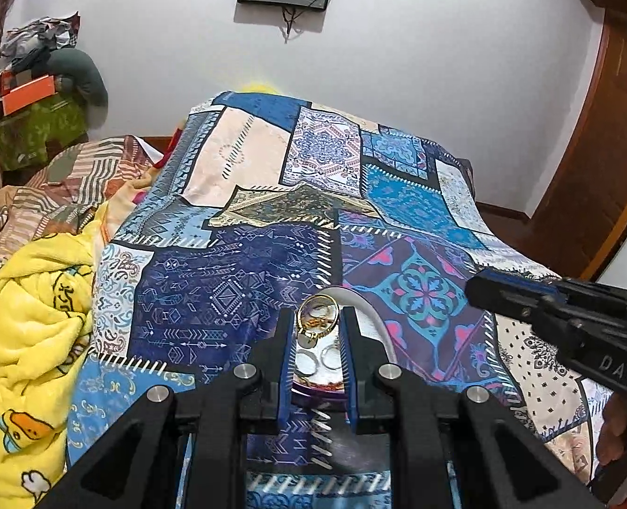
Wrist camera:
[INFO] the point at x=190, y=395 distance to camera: 7.1 cm
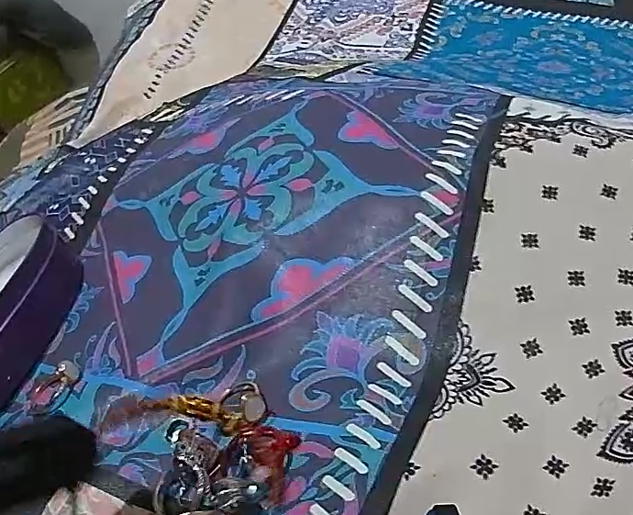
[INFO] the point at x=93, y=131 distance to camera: 55.1 cm
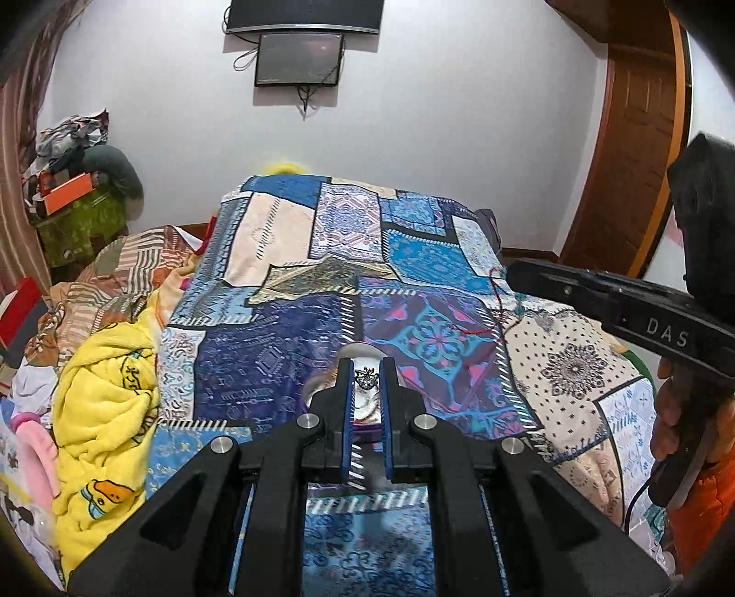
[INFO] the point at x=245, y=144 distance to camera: 118.3 cm
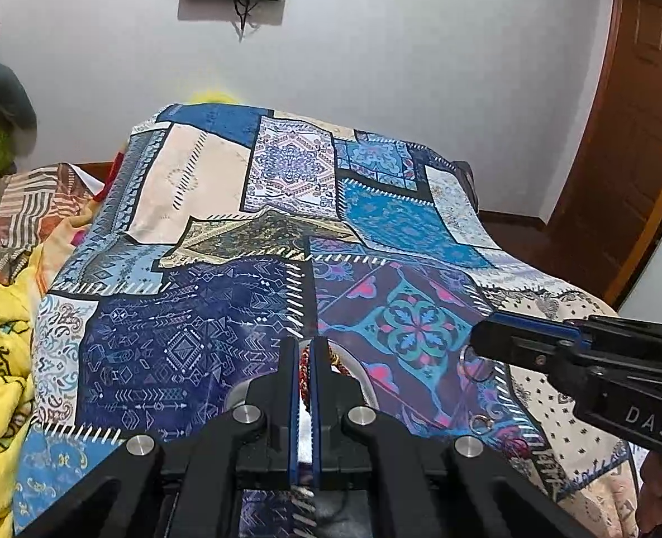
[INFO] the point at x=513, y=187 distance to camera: 187.2 cm
